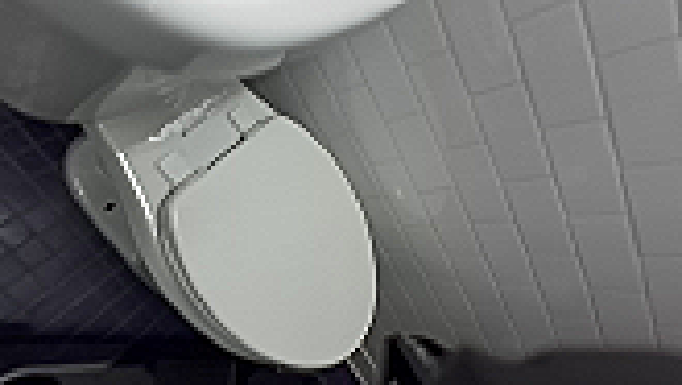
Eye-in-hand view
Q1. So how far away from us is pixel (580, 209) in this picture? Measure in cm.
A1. 54.4 cm, roughly.

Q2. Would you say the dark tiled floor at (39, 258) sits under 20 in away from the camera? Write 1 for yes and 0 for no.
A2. 0

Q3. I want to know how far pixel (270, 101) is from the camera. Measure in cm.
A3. Looks like 79.5 cm.

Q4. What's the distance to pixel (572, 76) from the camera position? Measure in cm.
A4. I'd estimate 46.1 cm.

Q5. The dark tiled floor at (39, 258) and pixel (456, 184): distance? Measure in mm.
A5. Around 846 mm.

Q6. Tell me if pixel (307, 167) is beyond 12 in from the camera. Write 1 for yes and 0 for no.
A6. 1

